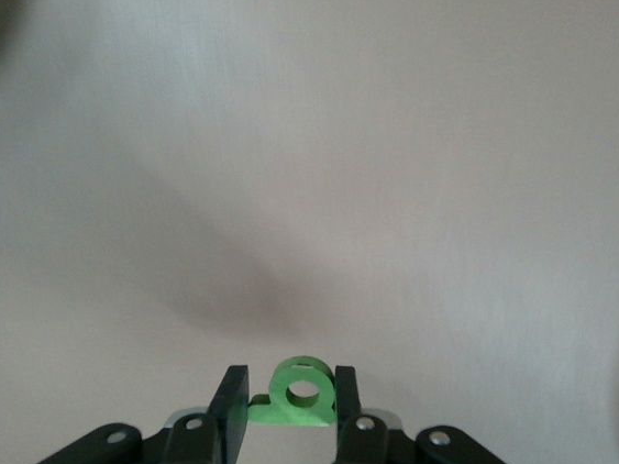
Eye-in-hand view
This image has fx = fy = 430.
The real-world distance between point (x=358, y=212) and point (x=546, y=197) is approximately 3in.
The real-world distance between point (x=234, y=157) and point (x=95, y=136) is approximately 3in.
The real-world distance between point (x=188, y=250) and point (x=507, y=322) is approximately 6in.
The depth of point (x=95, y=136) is 8in.
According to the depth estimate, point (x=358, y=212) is 8in from the camera.
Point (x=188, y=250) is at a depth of 8in.
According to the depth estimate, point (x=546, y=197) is 8in from the camera.
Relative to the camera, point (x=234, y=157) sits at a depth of 8in.
